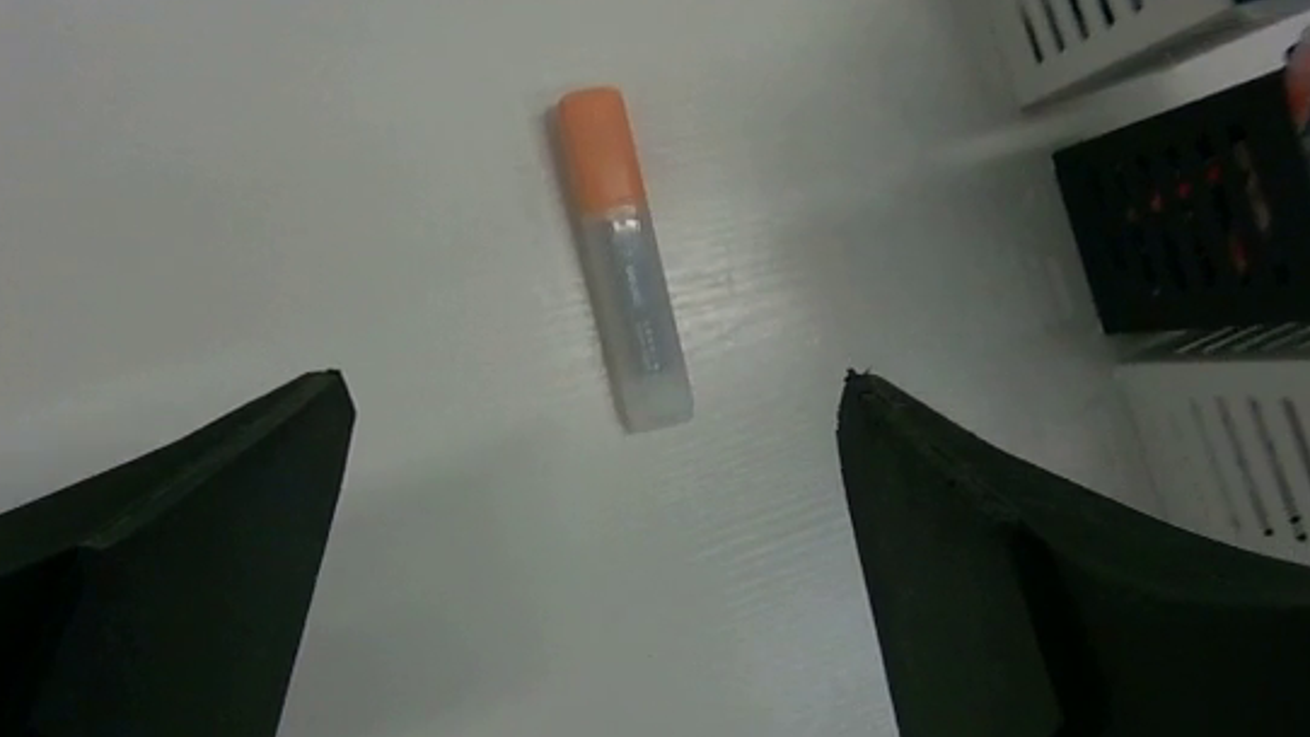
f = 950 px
> Check whether the orange-capped white plastic stick at (632, 305) measures more than 10 millimeters from side to side.
a. No
b. Yes
b
> How long is it, the orange-capped white plastic stick at (632, 305)?
a. 64 millimeters
b. 118 millimeters
b
